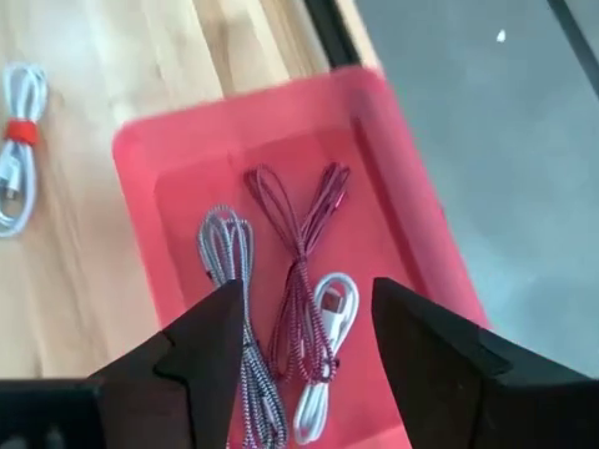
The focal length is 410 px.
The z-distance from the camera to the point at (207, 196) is 31.1 centimeters.
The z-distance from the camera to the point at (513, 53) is 148.8 centimeters.
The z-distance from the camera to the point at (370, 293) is 31.6 centimeters.
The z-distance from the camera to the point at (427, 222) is 29.0 centimeters.
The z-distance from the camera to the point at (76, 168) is 29.8 centimeters.
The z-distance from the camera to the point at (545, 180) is 138.2 centimeters.
